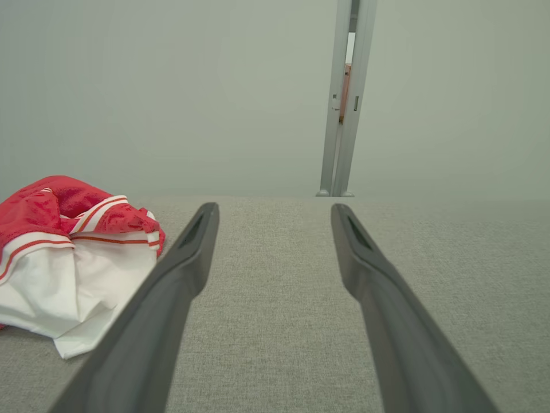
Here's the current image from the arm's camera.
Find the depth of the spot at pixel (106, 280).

The camera is 26.7 cm from the spot at pixel (106, 280).

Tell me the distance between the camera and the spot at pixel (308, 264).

32.1 cm.

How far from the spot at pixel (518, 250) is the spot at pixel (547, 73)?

Somewhere around 63.4 cm.

